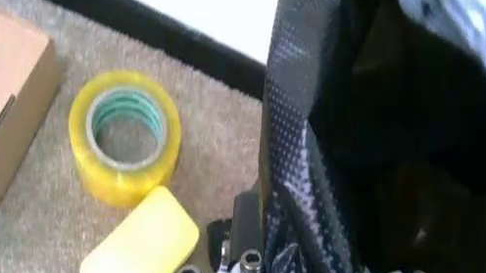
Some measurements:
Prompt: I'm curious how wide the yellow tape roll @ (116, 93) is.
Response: 11.8 cm.

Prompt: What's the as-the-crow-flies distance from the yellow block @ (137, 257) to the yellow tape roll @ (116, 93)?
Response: 15.4 cm.

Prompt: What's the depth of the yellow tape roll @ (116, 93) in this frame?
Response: 38.2 cm.

